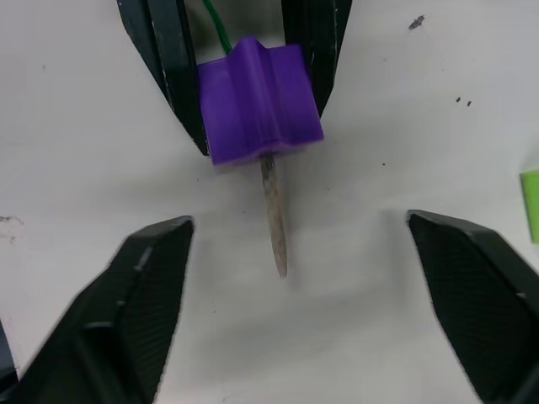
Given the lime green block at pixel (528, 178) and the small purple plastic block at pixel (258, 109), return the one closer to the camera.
The small purple plastic block
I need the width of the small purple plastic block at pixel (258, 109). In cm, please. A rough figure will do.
3 cm
